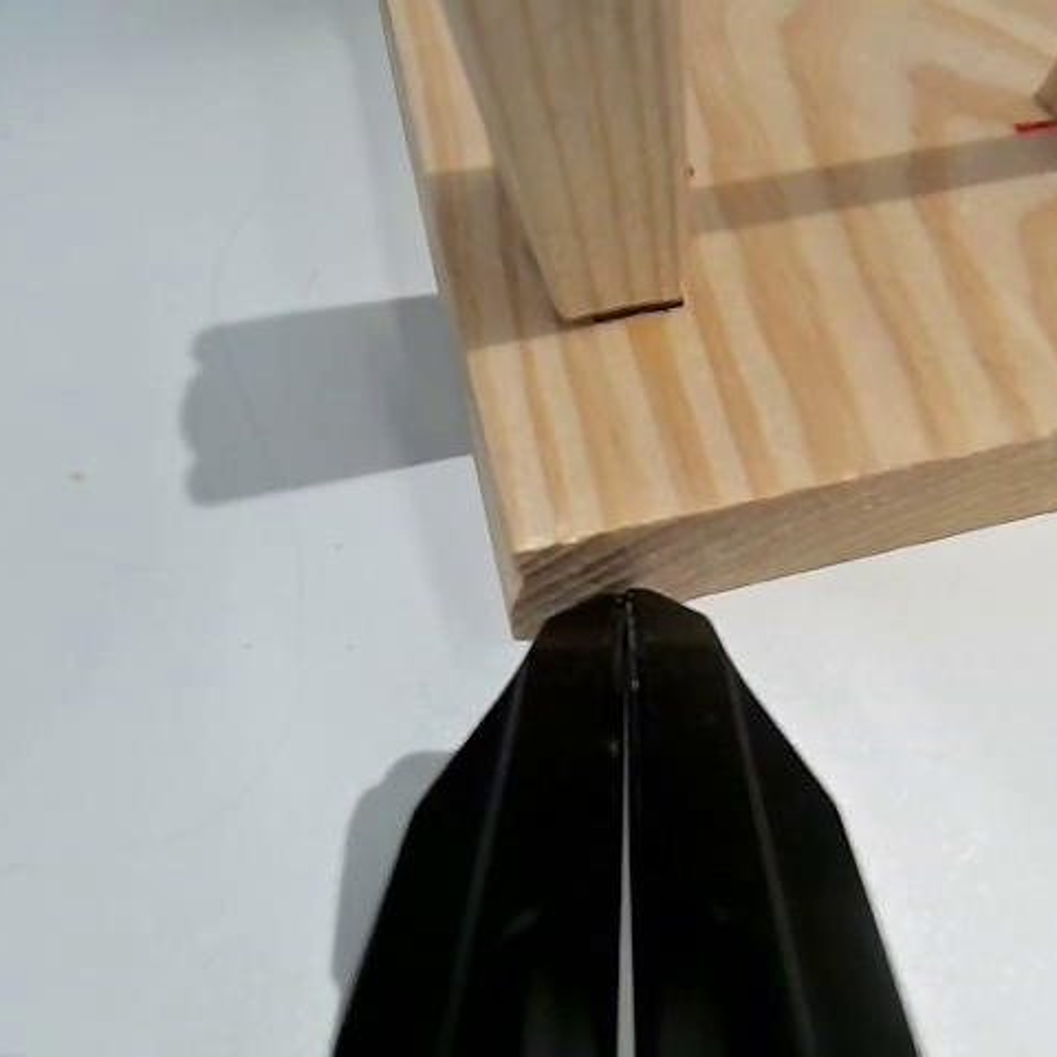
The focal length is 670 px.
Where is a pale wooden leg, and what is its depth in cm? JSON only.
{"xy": [578, 78], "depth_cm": 6.7}
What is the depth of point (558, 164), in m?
0.07
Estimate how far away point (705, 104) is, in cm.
11.7
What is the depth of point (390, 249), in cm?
13.5
